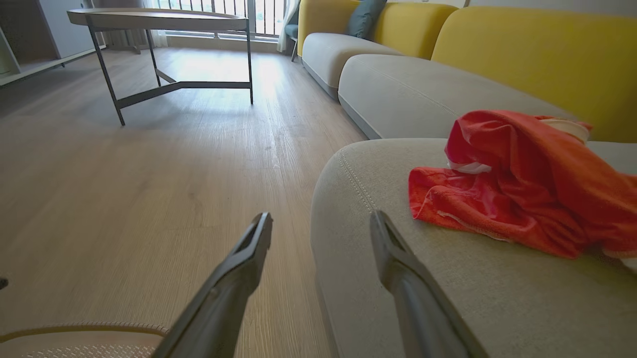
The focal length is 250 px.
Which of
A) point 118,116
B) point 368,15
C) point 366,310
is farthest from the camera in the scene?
point 368,15

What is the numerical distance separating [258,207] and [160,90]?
39.11 inches

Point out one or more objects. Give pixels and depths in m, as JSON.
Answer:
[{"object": "red garment", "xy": [522, 194], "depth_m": 0.238}, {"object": "table", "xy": [159, 17], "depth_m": 0.950}]

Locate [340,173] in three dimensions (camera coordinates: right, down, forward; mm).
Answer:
(34, -6, 370)

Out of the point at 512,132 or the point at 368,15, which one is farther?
the point at 368,15

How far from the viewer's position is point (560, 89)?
32.65 inches

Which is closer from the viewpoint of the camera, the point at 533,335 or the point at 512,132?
the point at 533,335

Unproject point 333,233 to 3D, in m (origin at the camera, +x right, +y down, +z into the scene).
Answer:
(0.024, 0.083, 0.362)

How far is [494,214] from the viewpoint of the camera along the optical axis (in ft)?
0.831

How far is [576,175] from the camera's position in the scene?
0.202 meters

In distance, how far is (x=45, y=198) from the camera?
2.349ft

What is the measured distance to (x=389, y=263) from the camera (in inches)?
3.32

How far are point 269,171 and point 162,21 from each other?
74.4cm

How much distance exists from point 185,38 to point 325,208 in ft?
10.631

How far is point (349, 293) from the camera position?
311mm

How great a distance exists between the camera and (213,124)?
1.218 meters

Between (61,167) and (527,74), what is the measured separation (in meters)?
1.777

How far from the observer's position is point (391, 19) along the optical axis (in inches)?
71.98
